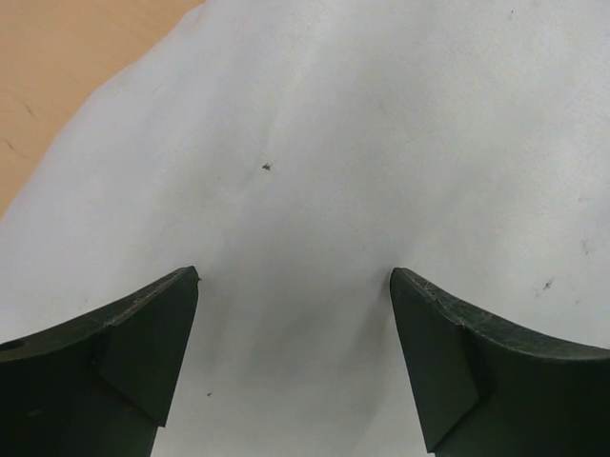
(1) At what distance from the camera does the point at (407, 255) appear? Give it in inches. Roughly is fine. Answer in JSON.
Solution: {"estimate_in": 6}
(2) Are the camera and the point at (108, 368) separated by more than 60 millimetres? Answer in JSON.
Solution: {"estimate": true}
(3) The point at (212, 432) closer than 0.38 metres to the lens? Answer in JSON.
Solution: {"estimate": true}
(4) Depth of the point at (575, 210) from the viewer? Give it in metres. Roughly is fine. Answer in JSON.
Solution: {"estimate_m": 0.15}
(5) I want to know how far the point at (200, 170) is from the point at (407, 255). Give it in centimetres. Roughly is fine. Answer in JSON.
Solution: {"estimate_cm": 9}
